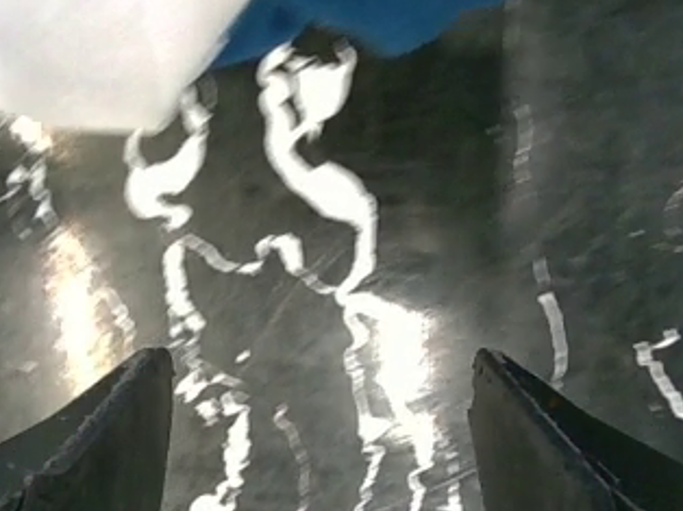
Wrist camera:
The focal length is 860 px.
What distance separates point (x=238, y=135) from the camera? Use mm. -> 224 millimeters
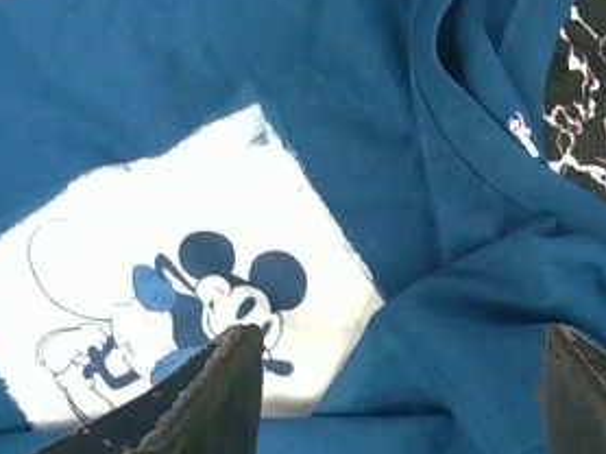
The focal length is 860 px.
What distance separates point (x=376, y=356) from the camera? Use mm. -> 372 millimeters
